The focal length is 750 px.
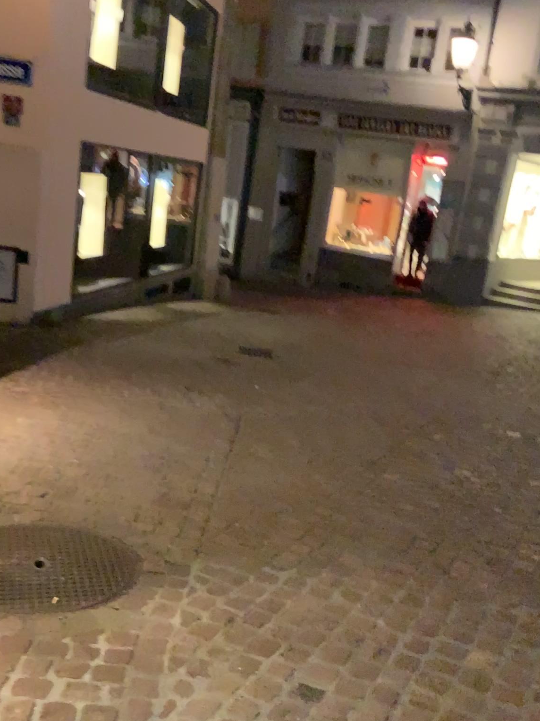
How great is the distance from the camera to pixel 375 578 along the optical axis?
2.79 m

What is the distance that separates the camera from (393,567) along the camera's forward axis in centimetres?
289

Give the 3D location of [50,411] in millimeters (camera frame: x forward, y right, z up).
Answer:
(4567, -1335, -313)

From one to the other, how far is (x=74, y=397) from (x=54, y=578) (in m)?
2.45

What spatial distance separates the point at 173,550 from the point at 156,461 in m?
1.02

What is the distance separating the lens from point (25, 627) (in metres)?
2.29

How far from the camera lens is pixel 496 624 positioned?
2.47m

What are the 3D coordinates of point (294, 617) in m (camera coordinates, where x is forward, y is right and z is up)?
(2.49, 0.08, -0.85)

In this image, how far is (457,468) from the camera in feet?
13.6

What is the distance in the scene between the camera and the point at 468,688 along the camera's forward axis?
6.93 feet

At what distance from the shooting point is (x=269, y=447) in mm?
4394

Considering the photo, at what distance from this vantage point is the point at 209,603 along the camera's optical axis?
101 inches

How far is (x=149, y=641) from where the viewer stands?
2.29 meters

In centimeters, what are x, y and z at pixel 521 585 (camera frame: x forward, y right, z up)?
(277, 93, -83)
